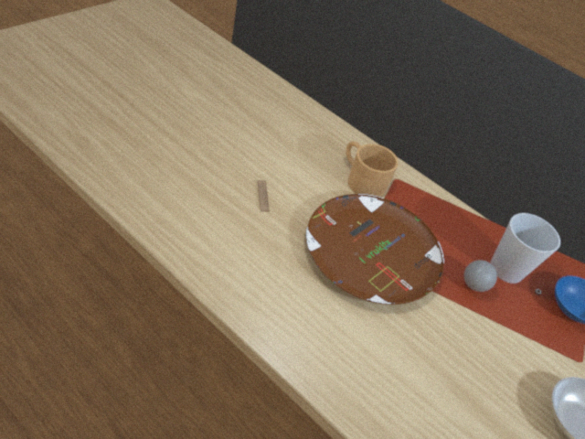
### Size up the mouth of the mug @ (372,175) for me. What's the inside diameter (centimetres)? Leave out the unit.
7.3

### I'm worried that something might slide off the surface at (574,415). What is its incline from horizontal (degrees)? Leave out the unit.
0

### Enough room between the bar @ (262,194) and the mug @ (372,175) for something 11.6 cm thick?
yes

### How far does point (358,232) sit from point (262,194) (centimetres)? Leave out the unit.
18.9

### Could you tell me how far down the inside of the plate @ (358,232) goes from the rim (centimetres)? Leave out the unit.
1.5

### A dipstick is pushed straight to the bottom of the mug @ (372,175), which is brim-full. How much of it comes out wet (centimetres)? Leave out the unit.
7.0

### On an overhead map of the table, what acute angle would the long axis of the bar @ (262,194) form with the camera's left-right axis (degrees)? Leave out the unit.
83

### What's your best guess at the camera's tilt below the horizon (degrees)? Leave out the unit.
46

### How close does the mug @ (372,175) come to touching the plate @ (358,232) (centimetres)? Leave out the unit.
0.9

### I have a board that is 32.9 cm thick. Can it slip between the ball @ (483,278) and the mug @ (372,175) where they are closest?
no

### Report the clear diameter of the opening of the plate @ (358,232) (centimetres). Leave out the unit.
24.6

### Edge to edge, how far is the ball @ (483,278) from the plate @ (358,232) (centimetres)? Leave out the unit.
3.6

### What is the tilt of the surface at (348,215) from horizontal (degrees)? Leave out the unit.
0

